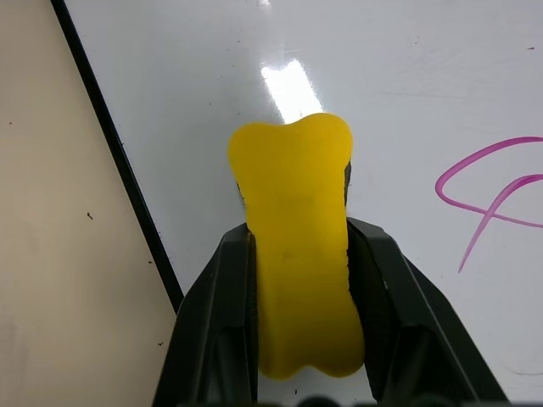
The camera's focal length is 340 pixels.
How far does the camera sit from the yellow bone-shaped eraser at (298, 255) (m)? Tell me briefly.

Roughly 0.079 m from the viewpoint.

Is pixel (251, 362) nearer than 0.1 m to the camera or not?

Yes.

how far away is pixel (473, 120) from the yellow bone-shaped eraser at (298, 255)
Measure in m. Tell me briefly.

Approximately 0.092 m.

Any idea how far pixel (267, 209) is from pixel (32, 220) (m)? Answer in a sentence.

It comes to 0.095 m.

What distance is pixel (375, 255) from the camera at (m)? Tell me briefly.

0.072 m from the camera.

How far off is pixel (429, 73) from whoever took this picture (m)? Answer in a sentence.

The camera is 0.126 m from pixel (429, 73).

